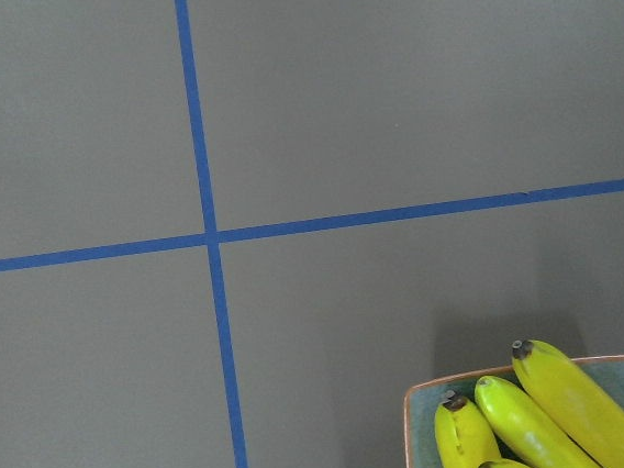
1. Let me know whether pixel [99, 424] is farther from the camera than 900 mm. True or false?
false
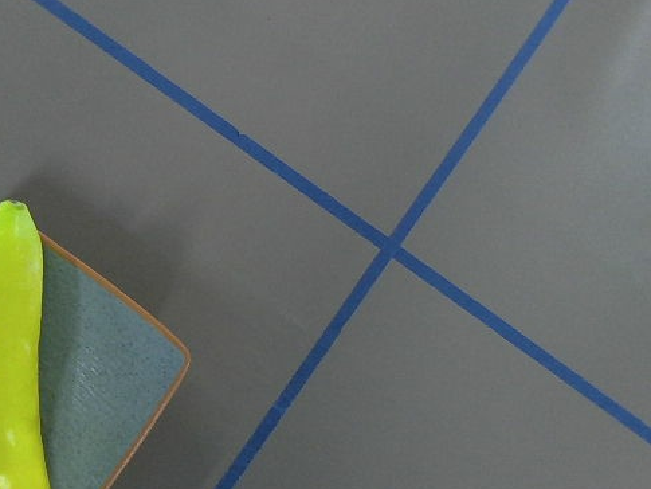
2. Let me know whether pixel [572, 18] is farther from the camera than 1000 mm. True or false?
false
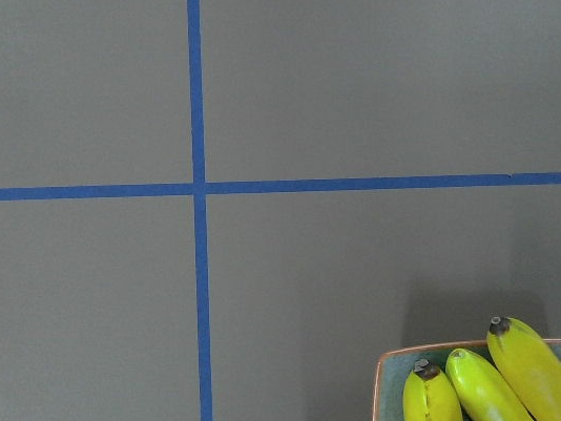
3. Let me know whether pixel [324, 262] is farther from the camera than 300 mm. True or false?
true
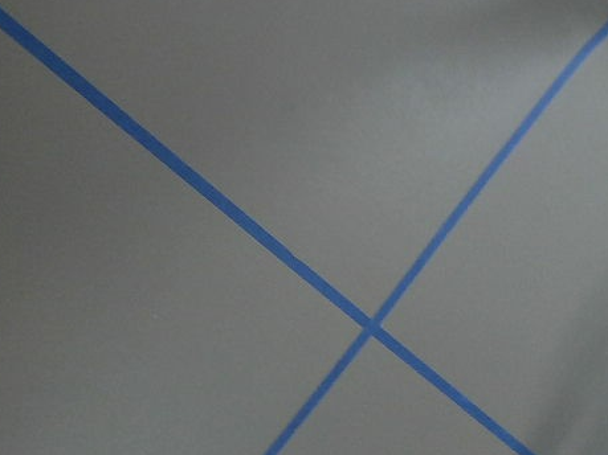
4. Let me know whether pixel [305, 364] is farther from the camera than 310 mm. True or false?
true
